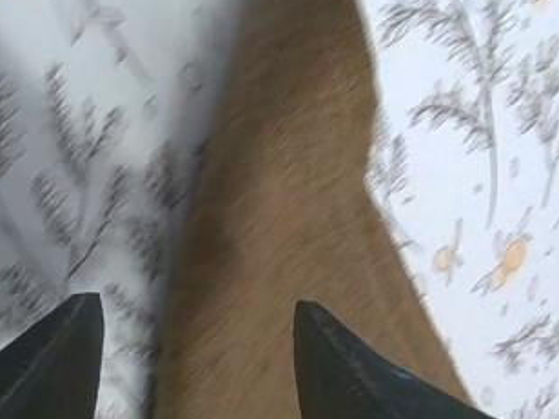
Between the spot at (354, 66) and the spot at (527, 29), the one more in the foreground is the spot at (354, 66).
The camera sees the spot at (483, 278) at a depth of 25.7 centimeters.
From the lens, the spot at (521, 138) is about 24.7 centimeters away.
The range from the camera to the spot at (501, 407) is 29.5 centimeters.
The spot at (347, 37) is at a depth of 15.9 centimeters.
